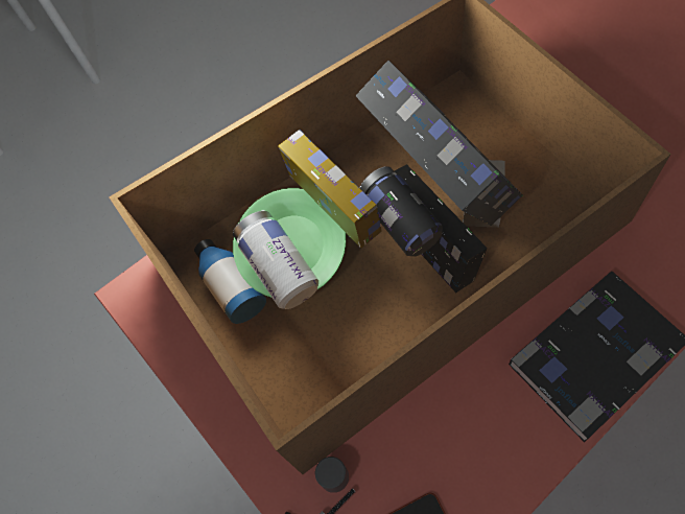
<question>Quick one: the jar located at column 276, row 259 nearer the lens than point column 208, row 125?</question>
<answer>yep</answer>
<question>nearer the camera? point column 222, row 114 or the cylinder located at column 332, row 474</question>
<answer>Out of point column 222, row 114 and the cylinder located at column 332, row 474, closest to the camera is the cylinder located at column 332, row 474.</answer>
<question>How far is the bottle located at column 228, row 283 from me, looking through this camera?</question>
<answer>The range from the camera to the bottle located at column 228, row 283 is 0.894 metres.</answer>
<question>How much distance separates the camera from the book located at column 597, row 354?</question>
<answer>The depth of the book located at column 597, row 354 is 0.828 metres.</answer>
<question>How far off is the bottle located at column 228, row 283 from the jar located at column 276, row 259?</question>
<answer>As the crow flies, the jar located at column 276, row 259 to the bottle located at column 228, row 283 is 0.101 metres.</answer>
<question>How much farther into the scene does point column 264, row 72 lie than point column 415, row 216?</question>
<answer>Along the optical axis, point column 264, row 72 lies beyond point column 415, row 216 by 1.312 metres.</answer>
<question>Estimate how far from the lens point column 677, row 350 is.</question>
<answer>Seen from the camera, point column 677, row 350 lies at a depth of 0.818 metres.</answer>
